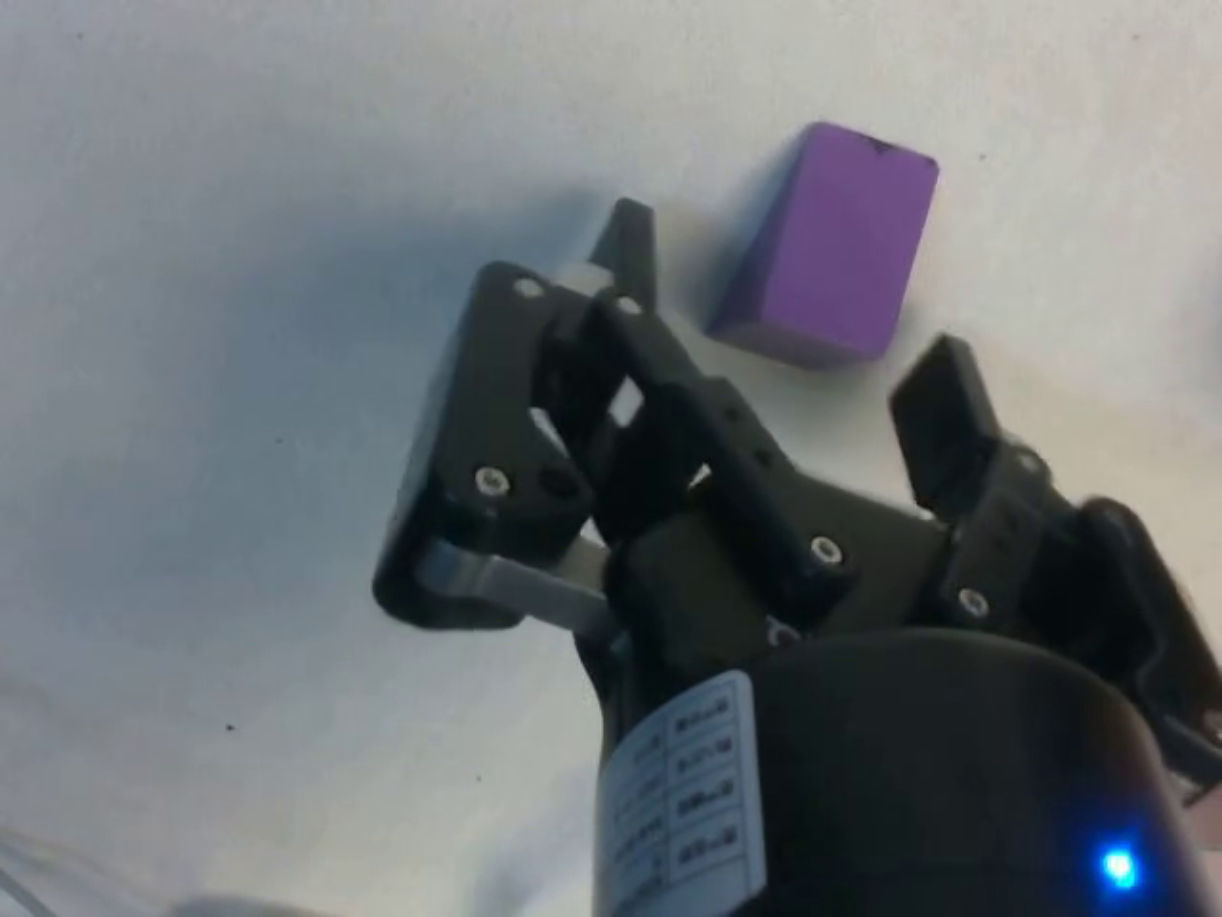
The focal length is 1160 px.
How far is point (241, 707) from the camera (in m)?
0.395
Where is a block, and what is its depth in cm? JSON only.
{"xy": [825, 245], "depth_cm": 23.6}
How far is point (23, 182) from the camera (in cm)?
25.7
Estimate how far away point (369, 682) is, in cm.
38.2
